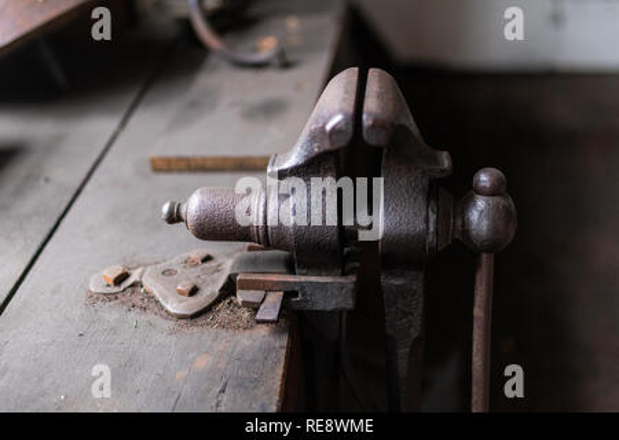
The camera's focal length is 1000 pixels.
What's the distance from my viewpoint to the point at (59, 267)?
roughly 1134 millimeters

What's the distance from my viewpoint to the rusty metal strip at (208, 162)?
roughly 1304 millimeters

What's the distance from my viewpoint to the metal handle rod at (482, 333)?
roughly 1060 millimeters

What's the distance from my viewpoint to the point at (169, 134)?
roughly 1370 millimeters

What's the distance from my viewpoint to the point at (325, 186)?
roughly 998 millimeters

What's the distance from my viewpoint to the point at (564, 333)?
roughly 1677 millimeters

